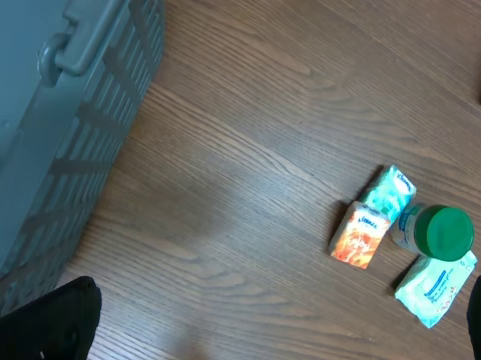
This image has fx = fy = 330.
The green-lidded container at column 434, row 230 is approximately six centimetres in width.
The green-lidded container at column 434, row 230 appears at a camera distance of thirty-eight centimetres.
